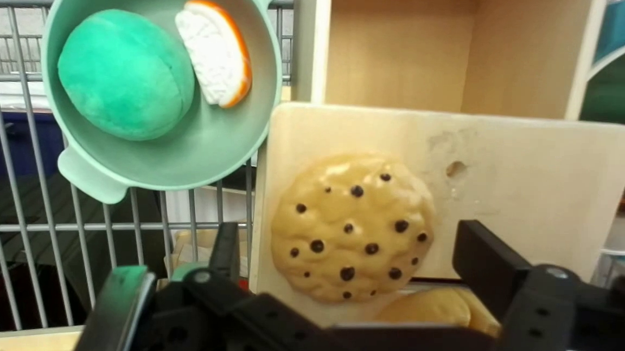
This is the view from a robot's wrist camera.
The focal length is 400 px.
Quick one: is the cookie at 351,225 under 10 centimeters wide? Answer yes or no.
yes
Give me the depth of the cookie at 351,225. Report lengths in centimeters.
15.4 centimeters
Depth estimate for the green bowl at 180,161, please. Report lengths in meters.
0.239 meters
